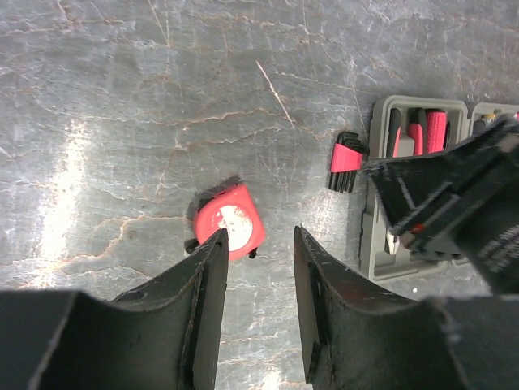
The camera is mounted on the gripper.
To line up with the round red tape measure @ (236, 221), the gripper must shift left.
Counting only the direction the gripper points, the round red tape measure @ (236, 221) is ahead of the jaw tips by 0.08 meters.
